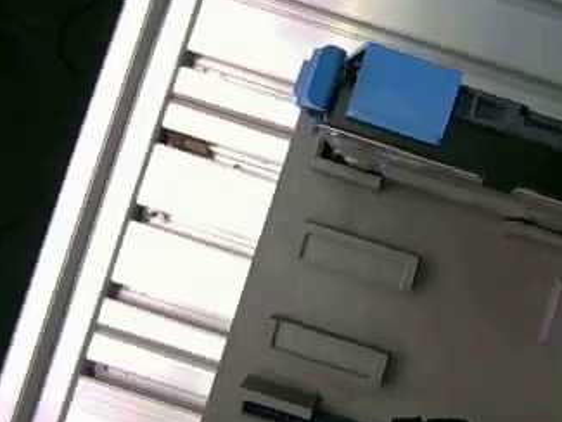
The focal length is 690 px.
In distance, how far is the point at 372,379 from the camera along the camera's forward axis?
0.314 metres

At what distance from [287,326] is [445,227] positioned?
0.086 metres

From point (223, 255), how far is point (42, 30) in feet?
3.351

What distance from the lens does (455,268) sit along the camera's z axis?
0.318 m

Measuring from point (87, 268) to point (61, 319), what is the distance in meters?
0.031

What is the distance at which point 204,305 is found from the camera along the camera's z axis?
34.5cm

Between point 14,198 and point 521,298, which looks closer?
point 521,298

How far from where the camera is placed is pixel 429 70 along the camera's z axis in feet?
0.571

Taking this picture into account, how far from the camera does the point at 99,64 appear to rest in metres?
1.221

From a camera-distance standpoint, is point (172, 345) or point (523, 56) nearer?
point (523, 56)

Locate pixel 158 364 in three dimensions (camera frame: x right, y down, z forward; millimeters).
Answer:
(-58, 74, 348)

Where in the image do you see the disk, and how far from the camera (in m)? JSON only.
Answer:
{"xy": [524, 156], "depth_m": 0.174}

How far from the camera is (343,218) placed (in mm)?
326

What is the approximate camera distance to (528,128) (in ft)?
0.572

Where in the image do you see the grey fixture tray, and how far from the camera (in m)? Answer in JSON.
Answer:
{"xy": [524, 338], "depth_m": 0.314}

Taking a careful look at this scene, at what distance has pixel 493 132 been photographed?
0.175m

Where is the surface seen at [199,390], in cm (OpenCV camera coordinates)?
(-3.8, 8.7, 34.5)

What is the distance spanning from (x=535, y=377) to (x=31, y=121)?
109.5cm
